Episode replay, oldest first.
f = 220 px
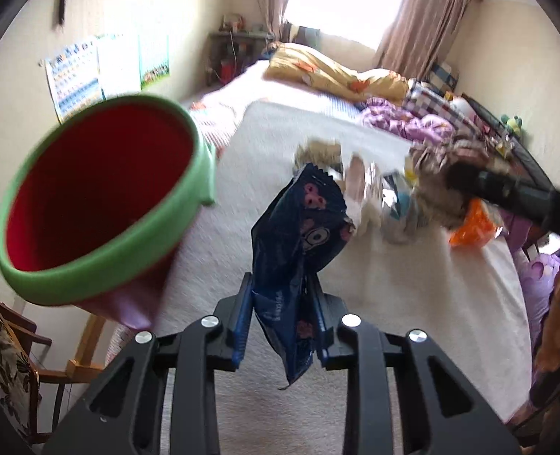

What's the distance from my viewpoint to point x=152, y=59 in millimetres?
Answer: Approx. 1137mm.
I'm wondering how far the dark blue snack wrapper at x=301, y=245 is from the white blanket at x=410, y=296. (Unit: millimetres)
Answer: Approx. 135mm.
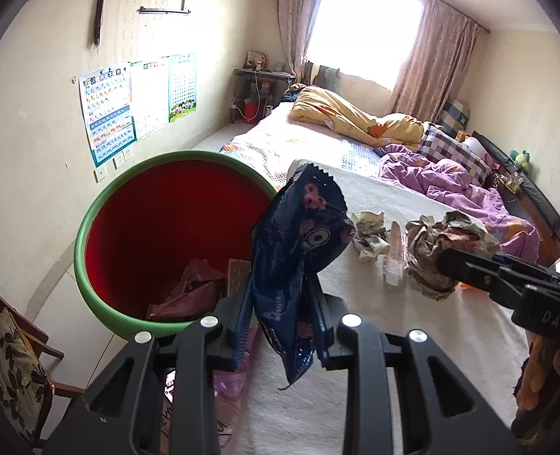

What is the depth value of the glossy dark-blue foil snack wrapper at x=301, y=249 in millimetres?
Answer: Approx. 107mm.
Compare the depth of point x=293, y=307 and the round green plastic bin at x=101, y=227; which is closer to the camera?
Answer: Point x=293, y=307.
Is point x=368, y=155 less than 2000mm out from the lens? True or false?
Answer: True.
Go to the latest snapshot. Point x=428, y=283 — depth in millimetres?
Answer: Approx. 129mm.
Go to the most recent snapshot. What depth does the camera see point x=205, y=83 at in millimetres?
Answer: Approx. 1713mm.
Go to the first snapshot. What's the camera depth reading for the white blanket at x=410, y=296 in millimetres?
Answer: Approx. 170mm.
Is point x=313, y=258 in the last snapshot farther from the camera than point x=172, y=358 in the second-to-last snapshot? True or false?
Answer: True.
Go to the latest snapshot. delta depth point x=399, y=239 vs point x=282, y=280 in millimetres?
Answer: Approx. 171mm.
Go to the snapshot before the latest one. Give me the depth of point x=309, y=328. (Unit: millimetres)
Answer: Approx. 100mm.
